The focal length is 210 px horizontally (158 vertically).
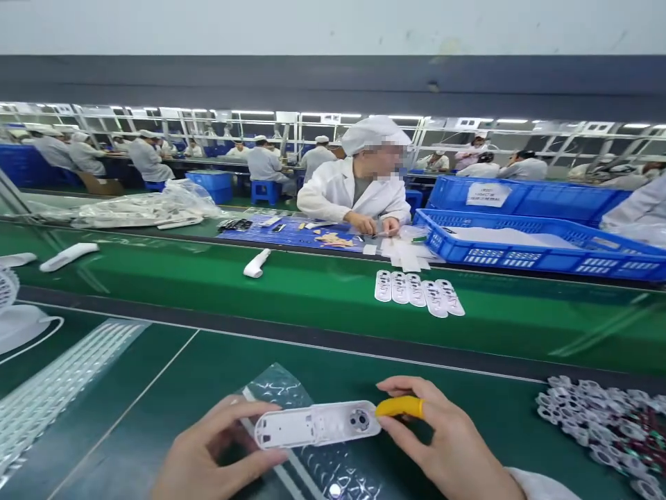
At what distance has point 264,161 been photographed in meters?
2.783

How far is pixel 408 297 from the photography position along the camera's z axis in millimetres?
484

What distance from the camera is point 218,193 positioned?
9.035 feet

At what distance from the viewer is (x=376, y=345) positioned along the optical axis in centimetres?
36.0

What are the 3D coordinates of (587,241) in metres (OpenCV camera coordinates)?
(0.926, -0.040, 0.844)

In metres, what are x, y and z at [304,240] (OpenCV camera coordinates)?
(-0.098, -0.040, 0.706)

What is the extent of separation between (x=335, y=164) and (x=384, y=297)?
0.754m

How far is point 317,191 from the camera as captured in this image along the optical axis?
2.780 ft

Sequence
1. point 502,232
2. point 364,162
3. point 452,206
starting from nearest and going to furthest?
point 364,162 → point 502,232 → point 452,206

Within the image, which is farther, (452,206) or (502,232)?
(452,206)

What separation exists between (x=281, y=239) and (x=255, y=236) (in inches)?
3.69

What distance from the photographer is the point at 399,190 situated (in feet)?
3.266

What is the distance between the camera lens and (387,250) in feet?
2.233

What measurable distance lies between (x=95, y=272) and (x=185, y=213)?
1.624 feet

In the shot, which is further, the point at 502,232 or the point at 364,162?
the point at 502,232

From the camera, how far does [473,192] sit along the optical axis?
1610 mm

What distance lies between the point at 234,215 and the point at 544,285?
3.732 ft

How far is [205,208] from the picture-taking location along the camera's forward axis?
864 mm

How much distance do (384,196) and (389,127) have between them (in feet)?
1.133

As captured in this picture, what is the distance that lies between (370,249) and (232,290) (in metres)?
0.409

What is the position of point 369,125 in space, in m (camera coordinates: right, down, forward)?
(0.120, -0.556, 0.724)

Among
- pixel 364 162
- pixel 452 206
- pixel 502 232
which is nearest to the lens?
pixel 364 162
